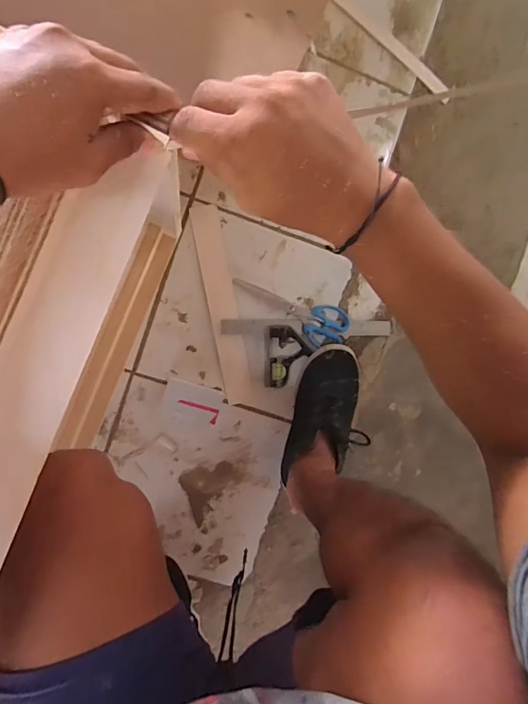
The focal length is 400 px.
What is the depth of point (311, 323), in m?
0.664
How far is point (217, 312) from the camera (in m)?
0.666
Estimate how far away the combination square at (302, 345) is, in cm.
68.2
